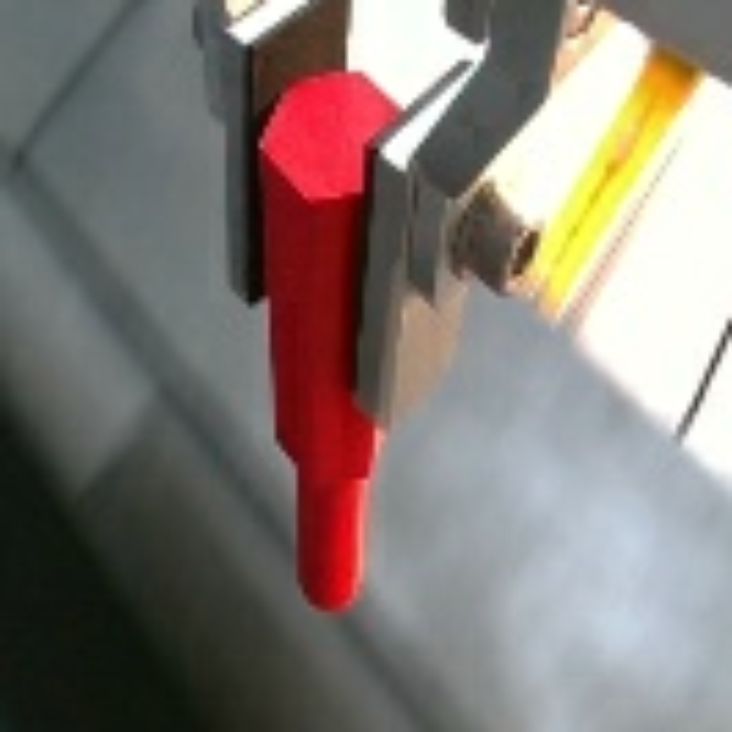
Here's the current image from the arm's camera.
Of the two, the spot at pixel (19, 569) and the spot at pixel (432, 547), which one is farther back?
The spot at pixel (432, 547), by depth.
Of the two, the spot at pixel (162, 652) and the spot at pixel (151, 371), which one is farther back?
The spot at pixel (151, 371), by depth.
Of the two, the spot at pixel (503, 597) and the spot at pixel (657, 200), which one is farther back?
The spot at pixel (657, 200), by depth.
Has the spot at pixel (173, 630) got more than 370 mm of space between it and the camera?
no
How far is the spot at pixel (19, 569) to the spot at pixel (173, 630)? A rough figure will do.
Around 40 mm.
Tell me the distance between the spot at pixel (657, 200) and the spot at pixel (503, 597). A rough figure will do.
Looks like 265 mm.
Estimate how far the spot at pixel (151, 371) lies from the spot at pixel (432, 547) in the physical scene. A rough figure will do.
I'd say 156 mm.
